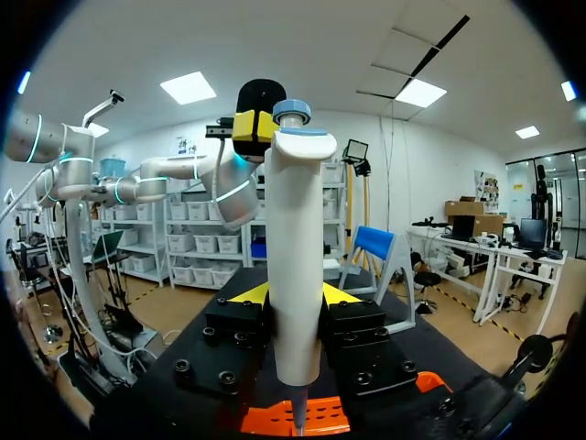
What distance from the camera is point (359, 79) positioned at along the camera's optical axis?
1.818 meters

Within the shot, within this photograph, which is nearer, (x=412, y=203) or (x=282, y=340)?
(x=282, y=340)

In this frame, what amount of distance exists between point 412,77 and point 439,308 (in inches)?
104.88

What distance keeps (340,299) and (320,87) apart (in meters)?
2.617

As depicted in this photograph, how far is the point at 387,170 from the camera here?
107.58 inches

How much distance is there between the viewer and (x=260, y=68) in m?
1.647

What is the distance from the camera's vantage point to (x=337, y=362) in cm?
5.2

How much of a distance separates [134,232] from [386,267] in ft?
11.935

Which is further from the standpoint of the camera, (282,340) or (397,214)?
(397,214)

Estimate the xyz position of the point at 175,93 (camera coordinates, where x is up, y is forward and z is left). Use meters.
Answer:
(1.574, 1.776, 1.588)

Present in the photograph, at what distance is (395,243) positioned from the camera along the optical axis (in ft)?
1.276

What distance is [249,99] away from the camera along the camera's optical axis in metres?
0.219

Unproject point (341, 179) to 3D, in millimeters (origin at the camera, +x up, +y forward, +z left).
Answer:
(423, 2231, -521)

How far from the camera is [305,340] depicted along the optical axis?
3.02 inches

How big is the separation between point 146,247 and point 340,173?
10.044 feet

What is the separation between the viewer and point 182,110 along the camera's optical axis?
2.300 m

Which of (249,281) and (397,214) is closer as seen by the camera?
(249,281)
